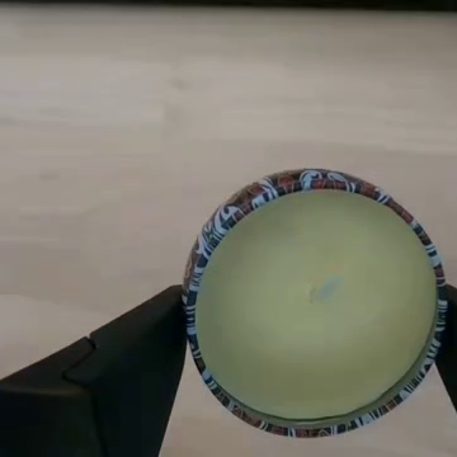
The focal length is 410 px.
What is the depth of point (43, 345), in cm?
22.0
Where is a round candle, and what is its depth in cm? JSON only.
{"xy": [315, 312], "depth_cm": 9.6}
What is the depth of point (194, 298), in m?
0.090
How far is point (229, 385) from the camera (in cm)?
9.3
